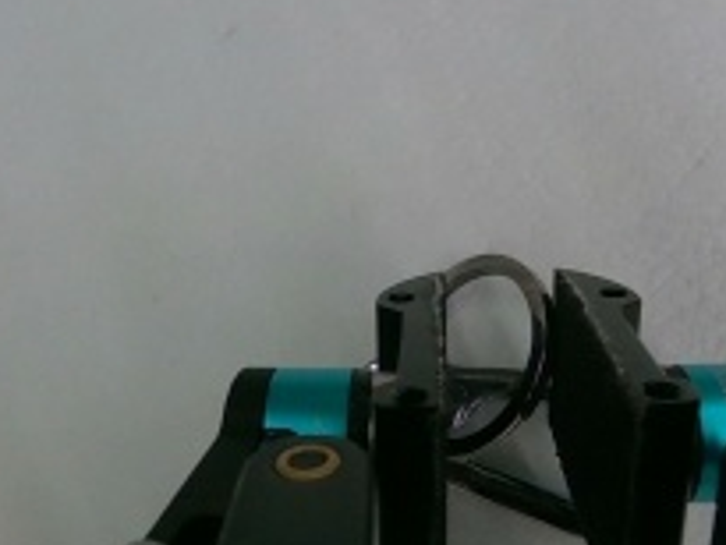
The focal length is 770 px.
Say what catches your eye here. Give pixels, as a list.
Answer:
- thin metal ring (494, 341)

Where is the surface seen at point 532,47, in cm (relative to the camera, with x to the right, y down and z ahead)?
(3.0, -3.9, 13.3)

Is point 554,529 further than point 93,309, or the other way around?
point 93,309

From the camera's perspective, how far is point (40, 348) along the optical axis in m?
0.134

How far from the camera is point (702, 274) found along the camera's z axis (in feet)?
0.386

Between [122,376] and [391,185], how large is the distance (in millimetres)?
55

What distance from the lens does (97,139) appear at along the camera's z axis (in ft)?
0.469

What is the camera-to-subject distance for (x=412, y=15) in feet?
0.455

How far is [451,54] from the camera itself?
0.444 feet

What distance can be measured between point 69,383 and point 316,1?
0.080 meters

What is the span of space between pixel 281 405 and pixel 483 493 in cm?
4.5

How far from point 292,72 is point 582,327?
7.7 centimetres

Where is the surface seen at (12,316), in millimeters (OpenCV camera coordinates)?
(-60, 8, 137)

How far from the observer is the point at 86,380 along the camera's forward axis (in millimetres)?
131

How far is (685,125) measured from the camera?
0.124 m

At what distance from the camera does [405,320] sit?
3.40 inches

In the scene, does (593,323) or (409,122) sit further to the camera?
(409,122)

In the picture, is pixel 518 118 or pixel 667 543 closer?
pixel 667 543
